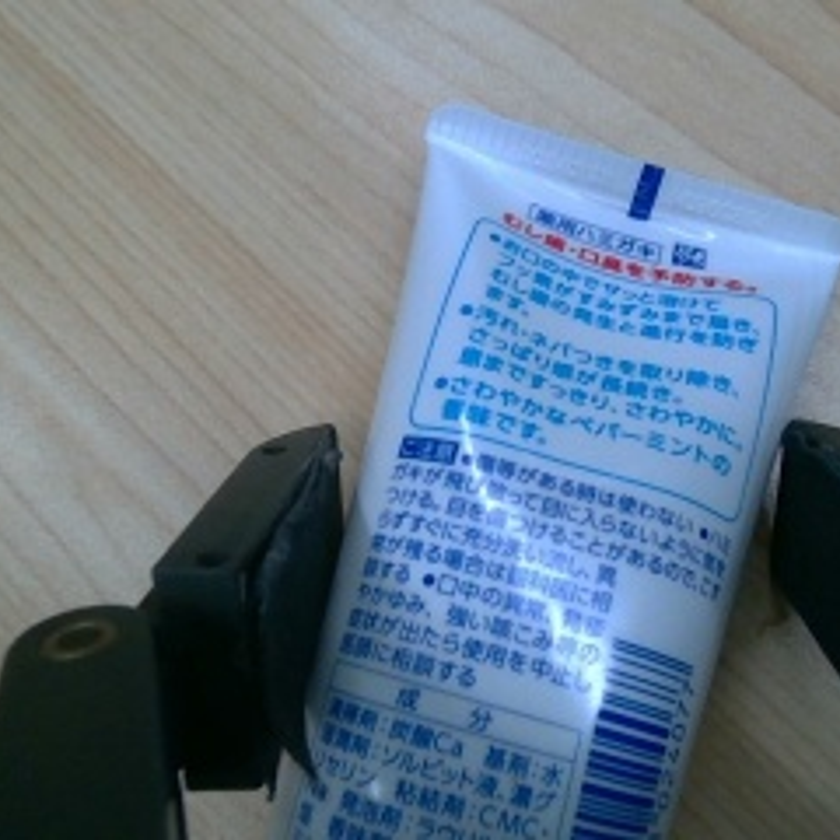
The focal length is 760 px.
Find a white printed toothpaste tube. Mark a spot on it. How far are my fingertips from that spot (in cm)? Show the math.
Where the fingertips would meet: at (558, 478), depth: about 11.2 cm
White printed toothpaste tube: at (617, 292), depth: about 9.9 cm
Ahead = object depth - fingertip depth = 9.9 - 11.2 = -1.3 cm
Right of the fingertips: about 0.7 cm
Down from the fingertips: about -2.5 cm
Straight-line distance = sqrt(ahead^2 + right^2 + down^2) = sqrt((-1.3)^2 + 0.7^2 + (-2.5)^2) = 2.9 cm
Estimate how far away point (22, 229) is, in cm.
11.5
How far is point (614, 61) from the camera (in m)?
0.120
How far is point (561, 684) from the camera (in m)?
0.079
